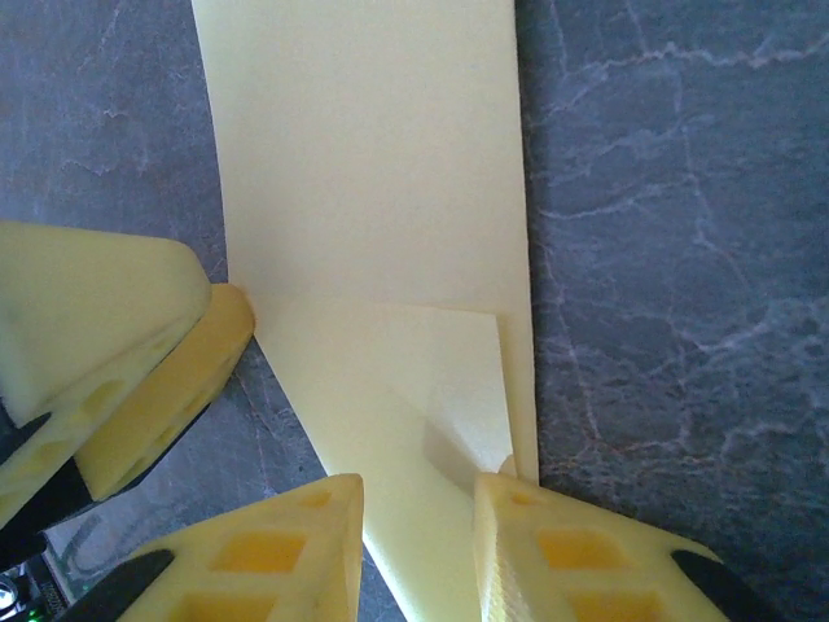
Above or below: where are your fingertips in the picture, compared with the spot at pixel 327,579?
above
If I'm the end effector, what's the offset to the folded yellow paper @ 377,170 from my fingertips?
0.9 centimeters to the left, 5.3 centimeters up and 3.5 centimeters forward
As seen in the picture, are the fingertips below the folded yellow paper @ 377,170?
yes
